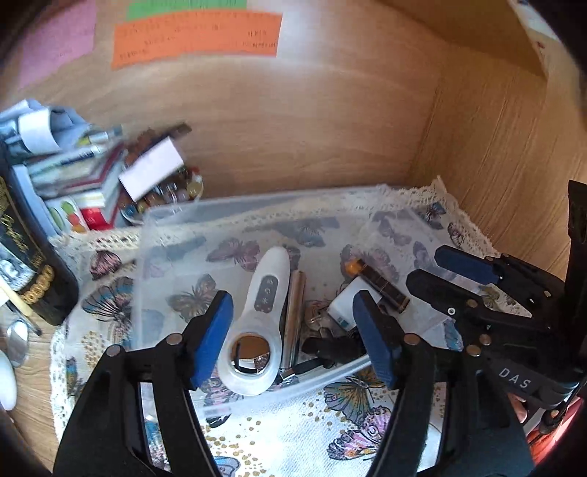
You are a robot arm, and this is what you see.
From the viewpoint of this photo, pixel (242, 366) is 12.4 cm away.
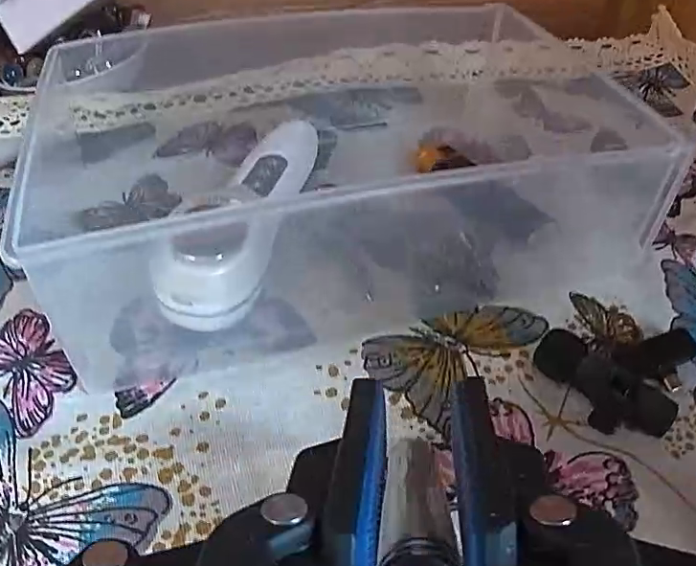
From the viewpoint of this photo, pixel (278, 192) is 25.6 cm away.
